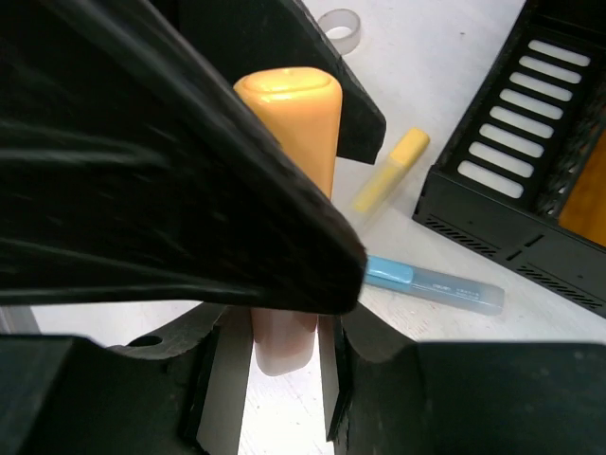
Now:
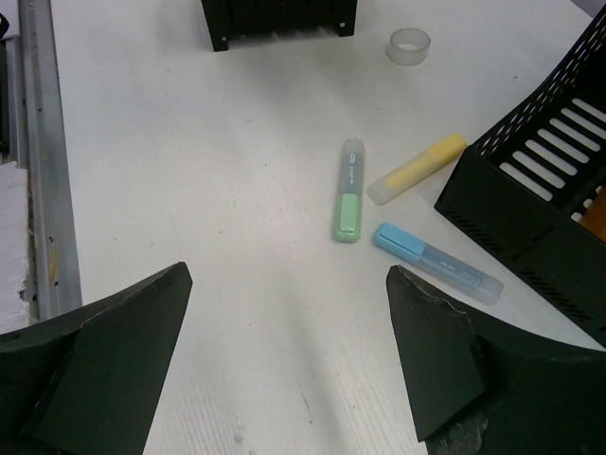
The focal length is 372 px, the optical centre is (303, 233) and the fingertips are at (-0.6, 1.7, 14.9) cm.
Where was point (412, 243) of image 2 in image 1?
[399, 271]
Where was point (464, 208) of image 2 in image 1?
[443, 219]
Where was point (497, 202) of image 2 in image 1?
[476, 215]
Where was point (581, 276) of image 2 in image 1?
[584, 273]
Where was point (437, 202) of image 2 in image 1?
[414, 215]
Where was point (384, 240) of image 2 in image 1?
[372, 277]
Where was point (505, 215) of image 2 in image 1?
[487, 225]
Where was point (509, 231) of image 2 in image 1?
[497, 238]
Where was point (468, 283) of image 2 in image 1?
[467, 300]
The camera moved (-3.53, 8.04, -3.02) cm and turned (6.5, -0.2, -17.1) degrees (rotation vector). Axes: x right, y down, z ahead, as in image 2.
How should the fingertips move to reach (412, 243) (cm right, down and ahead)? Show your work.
Same point in image 1: (399, 271)
Lens distortion: small
Without the rotation = (399, 271) rotated by (-6.5, 0.2, 17.1) degrees = (380, 341)
Parallax in y = 341 - 243 = 98 px
Pixels from centre = 341 - 233 = 108 px
Depth = (focal length × move down - pixels from centre × move ahead) / parallax = (372 × 8.04 - 108 × (-3.02)) / 98 = (2990.88 - (-326.16)) / 98 = 3317.04 / 98 = 33.8 cm
Right of the camera = (x - centre x) × depth / focal length = (412 - 303) × 33.8 / 372 = 9.9 cm
Down from the camera = (y - centre y) × depth / focal length = (243 - 233) × 33.8 / 372 = 0.9 cm
From the fingertips = (right, down, depth) - fingertips = (9.9, 0.9, 33.8) - (-0.6, 1.7, 14.9) = (10.5, -0.8, 18.9) cm
Between the fingers? no
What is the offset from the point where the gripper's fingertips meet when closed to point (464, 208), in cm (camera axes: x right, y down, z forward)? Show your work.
Same point in image 1: (443, 219)
Lens distortion: small
Without the rotation = (443, 219) rotated by (-6.5, 0.2, 17.1) degrees = (437, 303)
Parallax in y = 303 - 208 = 95 px
Pixels from centre = 303 - 233 = 70 px
Depth = (focal length × move down - pixels from centre × move ahead) / parallax = (372 × 8.04 - 70 × (-3.02)) / 95 = (2990.88 - (-211.4)) / 95 = 3202.28 / 95 = 33.7 cm
Right of the camera = (x - centre x) × depth / focal length = (464 - 303) × 33.7 / 372 = 14.6 cm
Down from the camera = (y - centre y) × depth / focal length = (208 - 233) × 33.7 / 372 = -2.3 cm
From the fingertips = (right, down, depth) - fingertips = (14.6, -2.3, 33.7) - (-0.6, 1.7, 14.9) = (15.2, -4.0, 18.8) cm
Between the fingers? no
